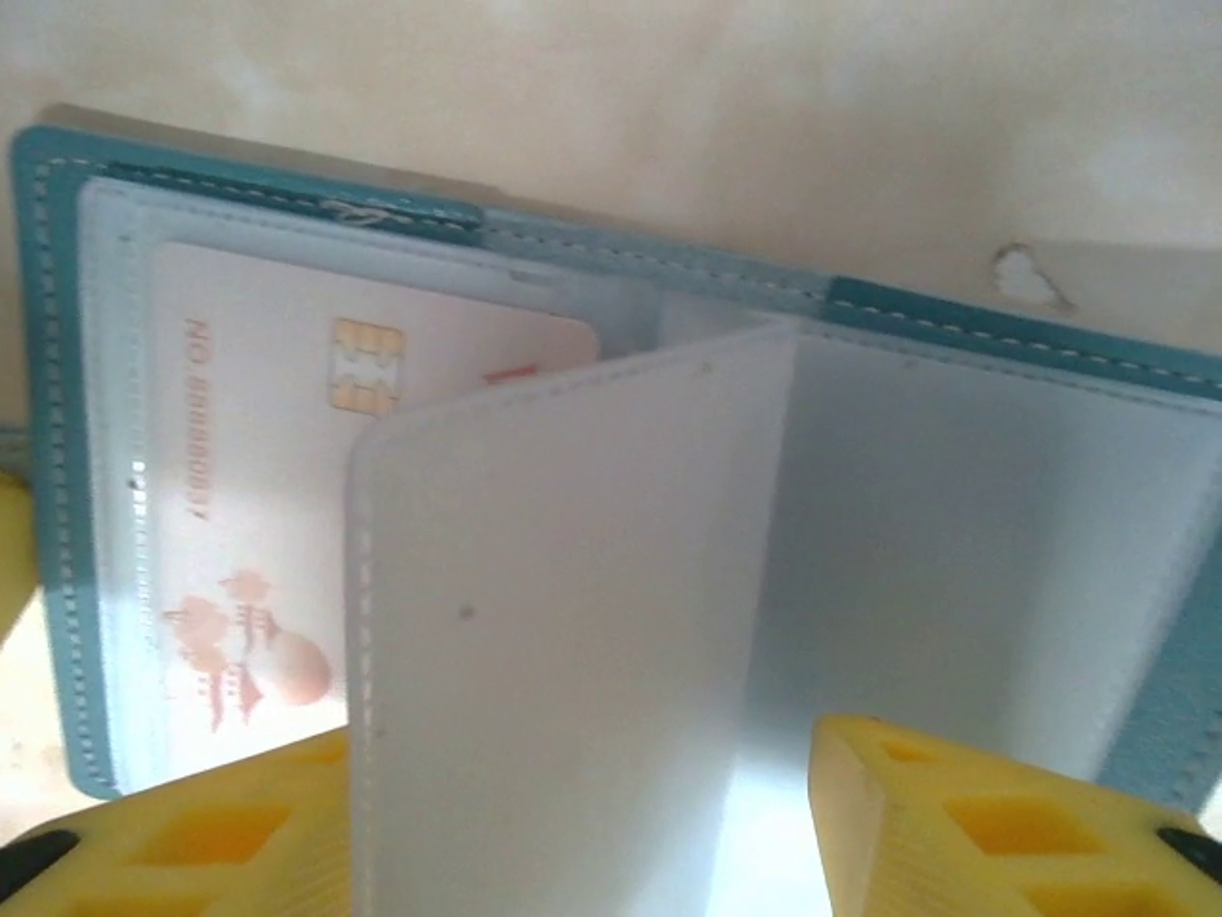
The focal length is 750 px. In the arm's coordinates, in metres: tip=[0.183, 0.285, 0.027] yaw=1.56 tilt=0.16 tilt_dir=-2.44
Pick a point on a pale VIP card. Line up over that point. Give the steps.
Pale VIP card: at (277, 358)
Going straight down, the gripper lands at: (625, 681)
Offset right in the picture ≈ -0.043 m
Offset up in the picture ≈ 0.047 m
Picture right, in the arm's axes = (cos(yaw), sin(yaw)) = (cos(1.56), sin(1.56)) = (0.011, 1.000)
Picture up, in the arm's axes = (-sin(yaw), cos(yaw)) = (-1.000, 0.011)
Move = offset right × picture right + offset up × picture up = -0.043 × (0.011, 1.000) + 0.047 × (-1.000, 0.011) = (-0.047, -0.042) m
Target = tip + move = (0.183, 0.285) + (-0.047, -0.042) = (0.136, 0.243) m
Distance to move = √((-0.047)² + (-0.042)²) = 0.063 m
Lined up before the move (within 0.02 m)? 0.063 ≥ 0.02, so no
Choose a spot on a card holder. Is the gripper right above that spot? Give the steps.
Card holder: at (990, 564)
Going straight down, the gripper lands at: (625, 681)
Offset right in the picture ≈ 0.049 m
Offset up in the picture ≈ 0.020 m
Picture right, in the arm's axes = (cos(yaw), sin(yaw)) = (cos(1.56), sin(1.56)) = (0.011, 1.000)
Picture up, in the arm's axes = (-sin(yaw), cos(yaw)) = (-1.000, 0.011)
Move = offset right × picture right + offset up × picture up = 0.049 × (0.011, 1.000) + 0.020 × (-1.000, 0.011) = (-0.019, 0.049) m
Target = tip + move = (0.183, 0.285) + (-0.019, 0.049) = (0.164, 0.334) m
Distance to move = √((-0.019)² + 0.049²) = 0.053 m
Lined up (within 0.02 m)? 0.053 ≥ 0.02, so no
